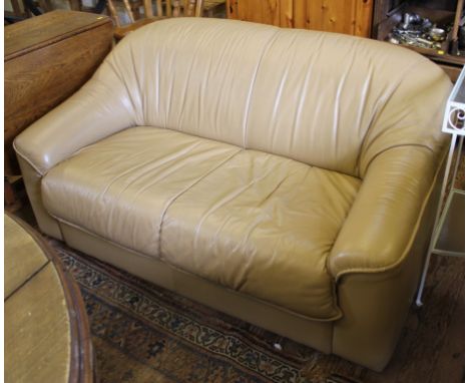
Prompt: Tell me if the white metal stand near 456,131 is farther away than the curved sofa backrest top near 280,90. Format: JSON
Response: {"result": false}

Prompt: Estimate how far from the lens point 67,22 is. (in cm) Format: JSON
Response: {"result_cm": 358.2}

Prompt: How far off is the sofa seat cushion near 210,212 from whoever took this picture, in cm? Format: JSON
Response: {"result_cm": 268.1}

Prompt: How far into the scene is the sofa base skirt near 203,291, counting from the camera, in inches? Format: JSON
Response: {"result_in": 109.9}

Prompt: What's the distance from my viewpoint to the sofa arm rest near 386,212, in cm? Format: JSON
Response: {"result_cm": 238.9}

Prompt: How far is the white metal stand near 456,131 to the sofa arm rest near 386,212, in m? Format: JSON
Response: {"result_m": 0.354}

